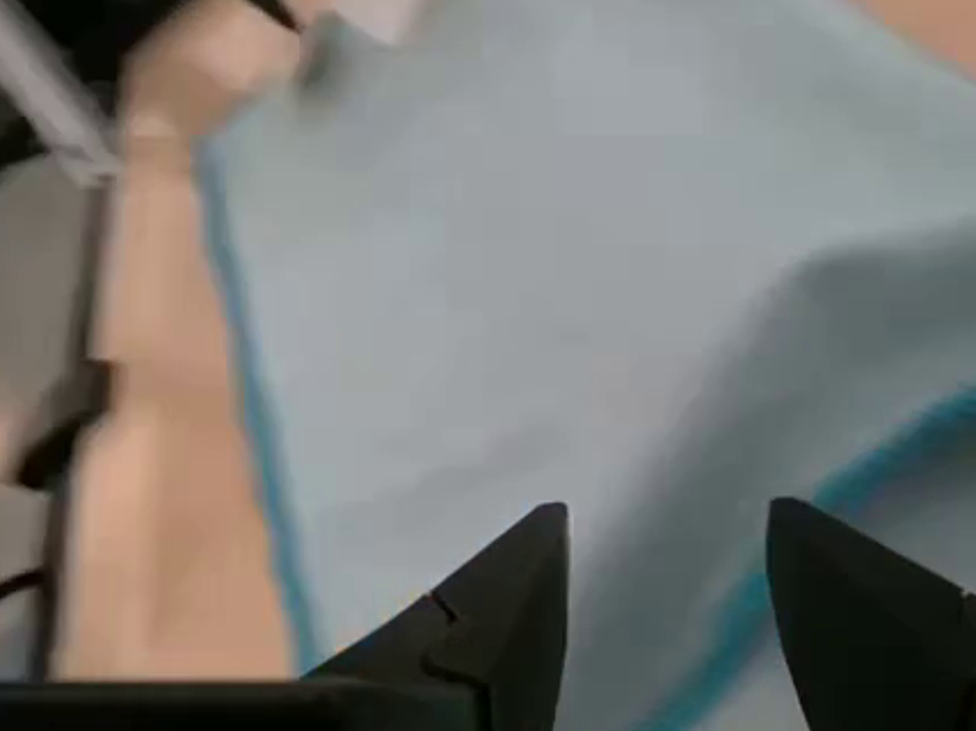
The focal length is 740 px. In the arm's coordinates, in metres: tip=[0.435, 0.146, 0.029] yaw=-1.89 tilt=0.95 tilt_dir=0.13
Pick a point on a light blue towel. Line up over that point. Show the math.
Light blue towel: at (666, 270)
Spot straight below the gripper: (752, 577)
Gap right in the image ≈ -0.014 m
Gap up in the image ≈ 0.073 m
Image right, in the arm's axes = (cos(yaw), sin(yaw)) = (cos(-1.89), sin(-1.89)) = (-0.314, -0.949)
Image up, in the arm's axes = (-sin(yaw), cos(yaw)) = (0.949, -0.314)
Move = gap right × image right + gap up × image up = -0.014 × (-0.314, -0.949) + 0.073 × (0.949, -0.314) = (0.074, -0.010) m
Target = tip + move = (0.435, 0.146) + (0.074, -0.010) = (0.509, 0.136) m
Length of the move = √(0.074² + (-0.010)²) = 0.075 m
Lined up before the move (within 0.02 m)? 0.075 ≥ 0.02, so no
